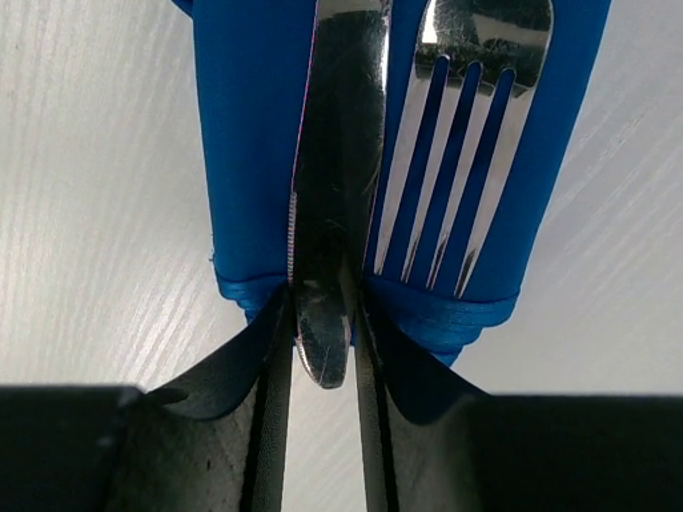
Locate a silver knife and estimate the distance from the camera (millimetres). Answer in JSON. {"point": [341, 115], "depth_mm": 107}
